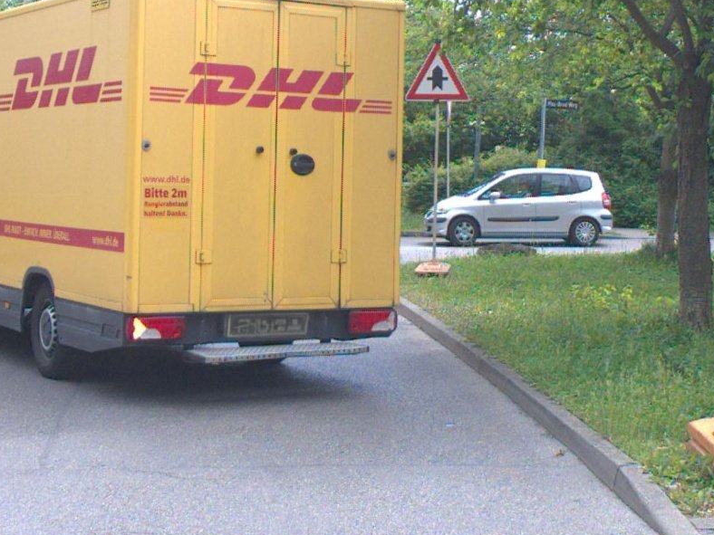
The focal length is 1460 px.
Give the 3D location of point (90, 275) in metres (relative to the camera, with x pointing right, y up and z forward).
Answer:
(-1.80, -0.05, 9.93)

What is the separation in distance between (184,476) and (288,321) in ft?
8.02

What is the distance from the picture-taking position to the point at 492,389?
10.5m

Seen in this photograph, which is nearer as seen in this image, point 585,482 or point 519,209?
point 585,482

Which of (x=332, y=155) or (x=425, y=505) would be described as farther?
(x=332, y=155)

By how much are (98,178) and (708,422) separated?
172 inches

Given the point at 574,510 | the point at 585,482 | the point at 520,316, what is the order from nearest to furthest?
the point at 574,510 → the point at 585,482 → the point at 520,316

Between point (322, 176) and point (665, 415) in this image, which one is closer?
point (665, 415)

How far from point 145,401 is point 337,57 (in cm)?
253

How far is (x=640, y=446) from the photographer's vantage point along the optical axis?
24.9 feet

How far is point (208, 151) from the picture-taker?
30.7ft

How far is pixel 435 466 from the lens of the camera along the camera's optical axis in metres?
7.72

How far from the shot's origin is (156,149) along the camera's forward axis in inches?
359

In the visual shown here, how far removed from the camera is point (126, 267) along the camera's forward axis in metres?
9.29

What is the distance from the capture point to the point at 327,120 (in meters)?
9.83

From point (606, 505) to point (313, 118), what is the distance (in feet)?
12.3

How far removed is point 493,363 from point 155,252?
301cm

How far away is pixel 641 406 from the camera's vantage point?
8.33m

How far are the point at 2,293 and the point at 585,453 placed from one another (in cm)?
539

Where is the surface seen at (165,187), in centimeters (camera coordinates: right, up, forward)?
(-121, 48, 927)

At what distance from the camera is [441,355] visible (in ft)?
40.2

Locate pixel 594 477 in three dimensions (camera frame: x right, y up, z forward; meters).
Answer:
(1.22, -1.02, 7.55)

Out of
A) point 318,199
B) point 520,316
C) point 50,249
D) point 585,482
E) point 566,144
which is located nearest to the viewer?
point 585,482
